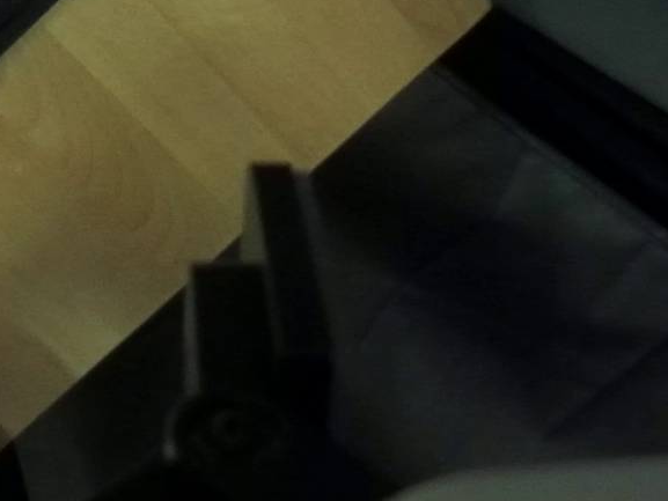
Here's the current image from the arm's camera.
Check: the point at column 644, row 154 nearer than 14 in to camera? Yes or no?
No
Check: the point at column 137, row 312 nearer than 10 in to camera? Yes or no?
No
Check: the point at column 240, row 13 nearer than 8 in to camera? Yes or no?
No
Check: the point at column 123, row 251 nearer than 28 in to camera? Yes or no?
Yes
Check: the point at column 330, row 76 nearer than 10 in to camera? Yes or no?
No
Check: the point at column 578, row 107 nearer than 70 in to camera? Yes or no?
Yes
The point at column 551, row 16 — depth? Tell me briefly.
Around 29.7 in.
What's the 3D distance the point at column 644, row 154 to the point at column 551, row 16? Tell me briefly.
About 4.3 in.
